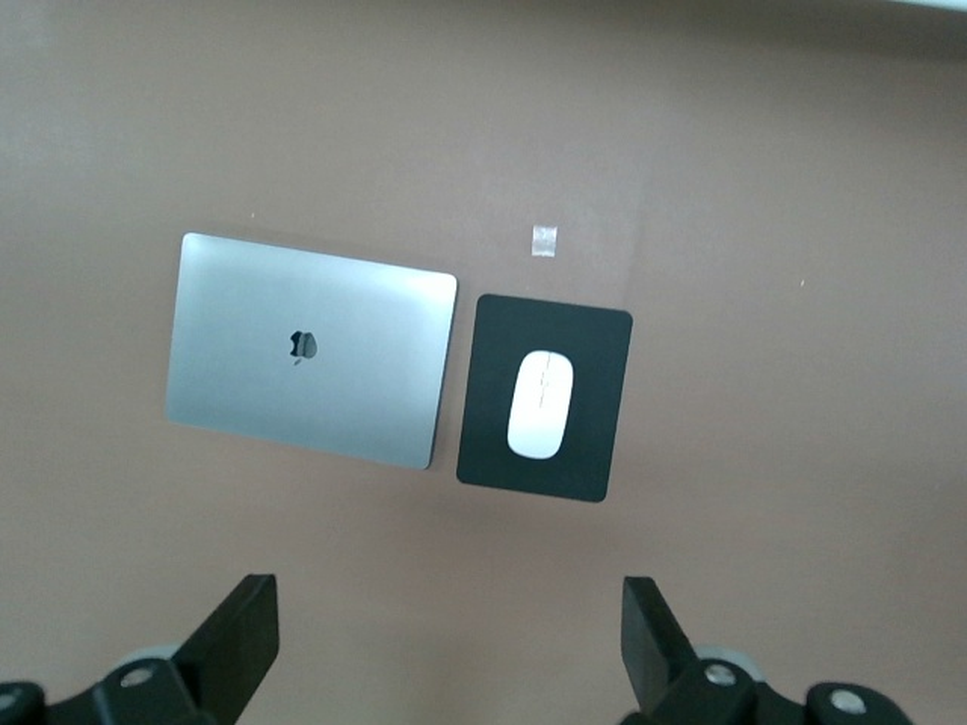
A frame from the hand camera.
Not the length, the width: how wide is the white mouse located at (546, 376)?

~2.3in

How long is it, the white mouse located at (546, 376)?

~4.5in

